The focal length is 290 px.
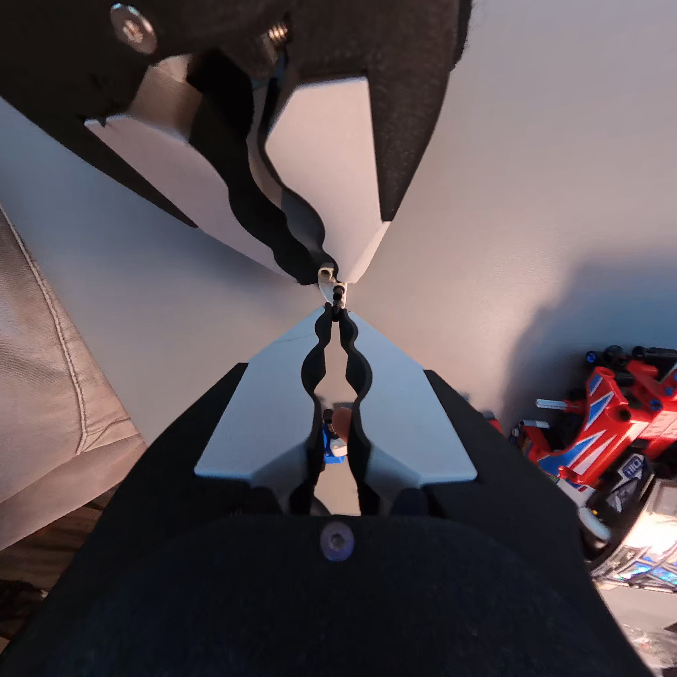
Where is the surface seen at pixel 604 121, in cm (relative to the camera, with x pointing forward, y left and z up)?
(11.0, -10.2, 8.3)

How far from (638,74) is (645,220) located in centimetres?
5.6

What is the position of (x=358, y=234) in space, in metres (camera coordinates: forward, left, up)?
(0.094, -0.007, 0.034)

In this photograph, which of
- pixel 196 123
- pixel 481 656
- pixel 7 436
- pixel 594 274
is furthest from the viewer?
pixel 7 436

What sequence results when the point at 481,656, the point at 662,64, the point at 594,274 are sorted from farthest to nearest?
the point at 594,274, the point at 662,64, the point at 481,656

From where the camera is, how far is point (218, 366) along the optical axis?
205 mm

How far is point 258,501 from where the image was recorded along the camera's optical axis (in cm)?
5.8

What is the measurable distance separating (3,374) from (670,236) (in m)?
0.351

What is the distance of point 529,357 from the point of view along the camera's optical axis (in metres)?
0.172

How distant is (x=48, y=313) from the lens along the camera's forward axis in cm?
18.5

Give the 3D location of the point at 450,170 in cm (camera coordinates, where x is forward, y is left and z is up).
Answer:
(12.5, -4.8, 7.2)

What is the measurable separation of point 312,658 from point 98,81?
10.3 cm

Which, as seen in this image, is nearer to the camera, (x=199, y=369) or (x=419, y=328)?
(x=419, y=328)

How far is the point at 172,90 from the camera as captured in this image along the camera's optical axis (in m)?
0.067

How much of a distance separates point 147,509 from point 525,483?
7.8cm

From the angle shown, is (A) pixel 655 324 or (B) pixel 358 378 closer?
(B) pixel 358 378

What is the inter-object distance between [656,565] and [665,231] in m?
0.166

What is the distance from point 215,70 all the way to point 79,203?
129 mm

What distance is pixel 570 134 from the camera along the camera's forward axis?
4.47 inches

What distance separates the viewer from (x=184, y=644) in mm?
39

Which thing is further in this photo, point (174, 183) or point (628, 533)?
point (628, 533)

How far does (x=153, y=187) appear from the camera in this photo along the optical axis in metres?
0.085

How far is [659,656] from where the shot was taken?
369mm
